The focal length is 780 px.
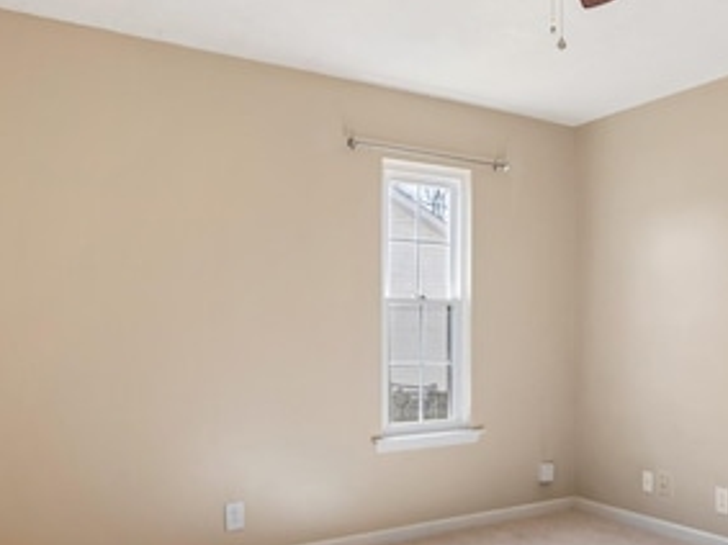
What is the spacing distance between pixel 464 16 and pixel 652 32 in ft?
2.78

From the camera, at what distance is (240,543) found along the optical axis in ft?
12.6

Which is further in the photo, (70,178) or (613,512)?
(613,512)

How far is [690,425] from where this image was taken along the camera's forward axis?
4.02 meters

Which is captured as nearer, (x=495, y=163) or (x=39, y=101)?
(x=39, y=101)

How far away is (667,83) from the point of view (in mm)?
4110

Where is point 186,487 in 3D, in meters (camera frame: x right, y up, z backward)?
(-0.81, -1.02, -3.77)

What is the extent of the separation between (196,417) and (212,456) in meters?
0.20

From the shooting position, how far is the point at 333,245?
420 cm

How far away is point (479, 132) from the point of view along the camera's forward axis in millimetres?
4677

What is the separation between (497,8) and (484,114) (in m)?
1.45

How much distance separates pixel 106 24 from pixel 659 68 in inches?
102

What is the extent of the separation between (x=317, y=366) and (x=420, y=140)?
140 cm

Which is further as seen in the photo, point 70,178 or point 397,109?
point 397,109

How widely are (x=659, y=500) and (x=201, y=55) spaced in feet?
11.0

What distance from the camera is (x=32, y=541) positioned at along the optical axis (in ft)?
11.4

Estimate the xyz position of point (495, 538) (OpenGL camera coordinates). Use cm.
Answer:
(74, -150, -419)

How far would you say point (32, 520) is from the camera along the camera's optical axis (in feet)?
11.4

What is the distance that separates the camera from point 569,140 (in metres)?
5.00

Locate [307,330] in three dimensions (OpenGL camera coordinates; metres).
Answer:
(-0.27, -0.31, -4.10)

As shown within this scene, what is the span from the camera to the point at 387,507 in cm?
423
